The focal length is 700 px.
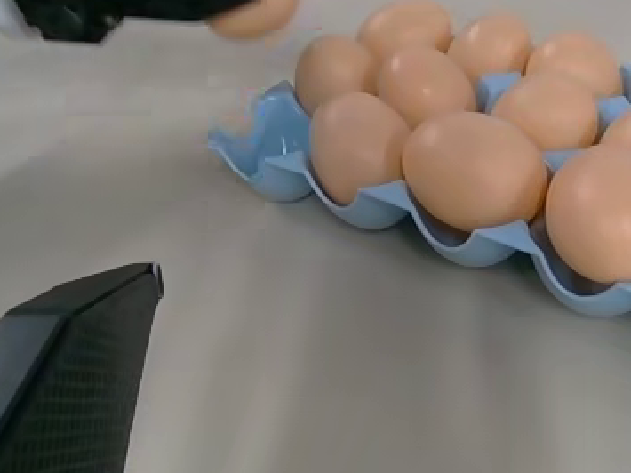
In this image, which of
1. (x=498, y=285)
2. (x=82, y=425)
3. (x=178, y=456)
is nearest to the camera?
(x=82, y=425)

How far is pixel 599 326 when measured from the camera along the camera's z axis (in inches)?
9.12

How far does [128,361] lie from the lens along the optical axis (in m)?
0.092

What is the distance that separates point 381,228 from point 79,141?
0.174 metres

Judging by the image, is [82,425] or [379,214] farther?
[379,214]

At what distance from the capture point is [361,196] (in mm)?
256

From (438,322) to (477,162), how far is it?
56mm

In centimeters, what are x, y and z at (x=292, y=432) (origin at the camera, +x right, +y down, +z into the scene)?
(-0.6, 5.8, 20.9)

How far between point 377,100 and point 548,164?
0.235ft

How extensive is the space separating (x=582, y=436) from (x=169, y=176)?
21.4 centimetres

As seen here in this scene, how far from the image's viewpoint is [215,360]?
23.5 centimetres

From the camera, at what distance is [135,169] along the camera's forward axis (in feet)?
1.105

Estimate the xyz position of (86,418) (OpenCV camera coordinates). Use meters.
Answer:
(-0.024, 0.019, 0.077)

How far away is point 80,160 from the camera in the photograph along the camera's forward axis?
0.347m

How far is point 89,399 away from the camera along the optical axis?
0.258 feet

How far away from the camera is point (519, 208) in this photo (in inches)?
9.15

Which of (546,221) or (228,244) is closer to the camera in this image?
(546,221)

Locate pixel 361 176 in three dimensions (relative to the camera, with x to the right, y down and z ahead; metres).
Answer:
(0.018, -0.022, 0.260)

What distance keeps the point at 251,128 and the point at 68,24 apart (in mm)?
84

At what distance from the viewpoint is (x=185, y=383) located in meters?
0.228

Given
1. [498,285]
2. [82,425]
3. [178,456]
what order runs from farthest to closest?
1. [498,285]
2. [178,456]
3. [82,425]

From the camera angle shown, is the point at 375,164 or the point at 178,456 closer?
the point at 178,456

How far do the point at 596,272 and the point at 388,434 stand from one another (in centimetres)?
8.1
